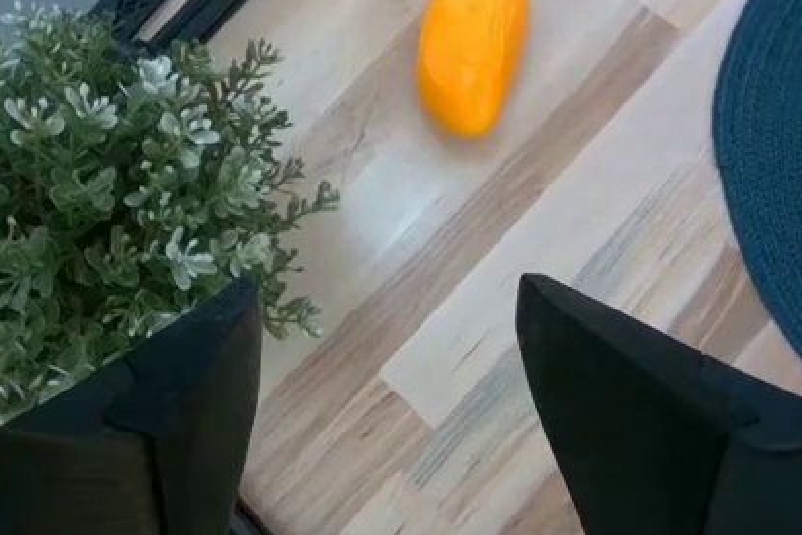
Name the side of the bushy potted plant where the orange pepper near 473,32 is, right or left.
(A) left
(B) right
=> B
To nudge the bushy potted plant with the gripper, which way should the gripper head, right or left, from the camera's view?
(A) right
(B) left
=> B
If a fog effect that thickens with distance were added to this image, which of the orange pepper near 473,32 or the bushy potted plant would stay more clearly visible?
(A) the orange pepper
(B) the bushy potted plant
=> B
